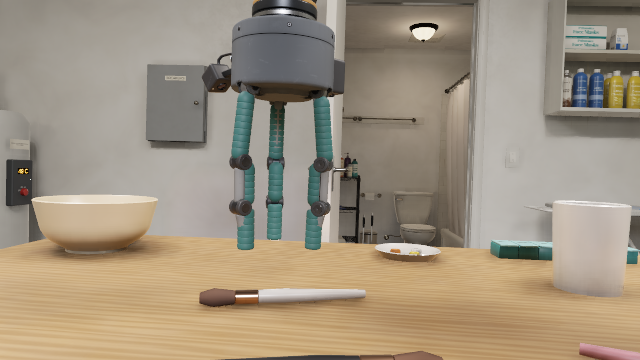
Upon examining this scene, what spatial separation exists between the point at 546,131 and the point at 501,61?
0.46 meters

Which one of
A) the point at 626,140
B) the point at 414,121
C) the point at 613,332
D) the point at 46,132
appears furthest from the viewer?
the point at 414,121

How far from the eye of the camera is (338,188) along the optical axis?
7.927ft

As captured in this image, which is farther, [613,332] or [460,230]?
[460,230]

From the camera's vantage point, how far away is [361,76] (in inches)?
213.98

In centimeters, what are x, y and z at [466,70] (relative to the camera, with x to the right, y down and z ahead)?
(174.9, -130.7, 536.3)

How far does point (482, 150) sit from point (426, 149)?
2.92 metres

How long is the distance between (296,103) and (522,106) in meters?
1.27

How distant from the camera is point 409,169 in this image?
542.8 cm

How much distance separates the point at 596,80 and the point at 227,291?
8.252 feet

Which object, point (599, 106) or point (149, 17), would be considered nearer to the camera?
point (599, 106)

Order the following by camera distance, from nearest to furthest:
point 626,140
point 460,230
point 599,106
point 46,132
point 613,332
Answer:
point 613,332, point 599,106, point 626,140, point 46,132, point 460,230

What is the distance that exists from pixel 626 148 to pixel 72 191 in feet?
10.42

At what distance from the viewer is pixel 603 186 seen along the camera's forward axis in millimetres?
2493

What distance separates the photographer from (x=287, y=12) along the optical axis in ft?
1.35

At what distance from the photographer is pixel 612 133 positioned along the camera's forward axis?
8.150 ft

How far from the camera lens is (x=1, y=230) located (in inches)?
89.65

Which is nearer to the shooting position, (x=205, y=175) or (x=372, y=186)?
(x=205, y=175)

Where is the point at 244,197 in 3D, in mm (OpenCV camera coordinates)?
(-69, 16, 413)

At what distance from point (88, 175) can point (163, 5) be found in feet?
3.58

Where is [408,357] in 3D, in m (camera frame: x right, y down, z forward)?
(0.056, 0.112, 0.284)

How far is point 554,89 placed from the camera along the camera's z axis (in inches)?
93.60

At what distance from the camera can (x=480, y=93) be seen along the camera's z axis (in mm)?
2514
